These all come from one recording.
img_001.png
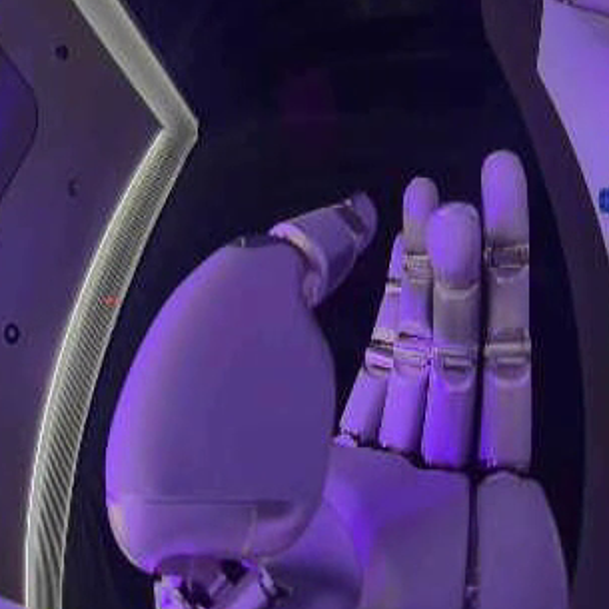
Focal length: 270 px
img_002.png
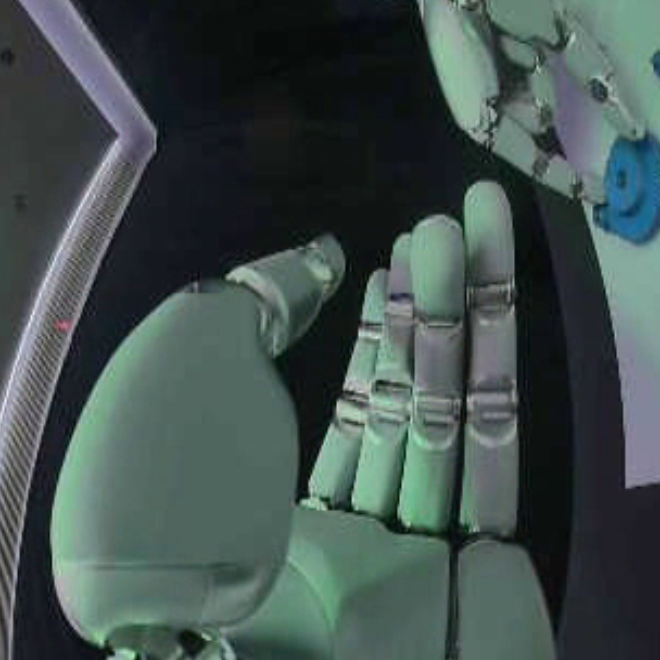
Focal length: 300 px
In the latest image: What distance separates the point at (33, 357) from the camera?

71.6 cm

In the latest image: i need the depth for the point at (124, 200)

108.8 cm

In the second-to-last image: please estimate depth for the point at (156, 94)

120.7 cm

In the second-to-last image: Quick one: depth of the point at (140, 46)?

107.6 cm

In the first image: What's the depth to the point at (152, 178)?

119.2 cm

